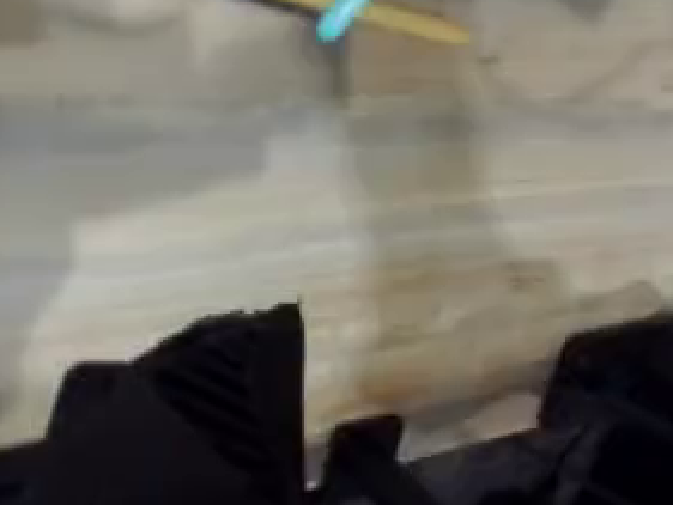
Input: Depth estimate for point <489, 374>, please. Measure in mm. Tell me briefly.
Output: 522 mm or so.
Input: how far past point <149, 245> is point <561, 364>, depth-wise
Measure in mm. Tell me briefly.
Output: Around 200 mm deeper.
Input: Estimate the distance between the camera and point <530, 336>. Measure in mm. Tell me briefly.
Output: Roughly 529 mm.
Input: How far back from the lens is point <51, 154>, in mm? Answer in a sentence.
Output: That's 315 mm.
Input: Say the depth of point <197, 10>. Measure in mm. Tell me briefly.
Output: Roughly 323 mm.
